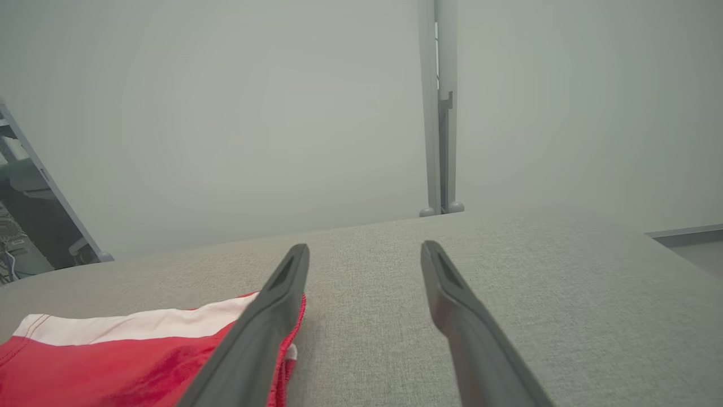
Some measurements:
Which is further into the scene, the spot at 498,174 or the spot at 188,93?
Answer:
the spot at 498,174
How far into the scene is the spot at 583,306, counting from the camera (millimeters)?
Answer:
234 millimetres
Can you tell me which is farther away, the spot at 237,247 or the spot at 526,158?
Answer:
the spot at 526,158
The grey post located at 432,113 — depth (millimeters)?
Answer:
606 millimetres
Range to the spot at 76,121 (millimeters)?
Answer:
577 millimetres
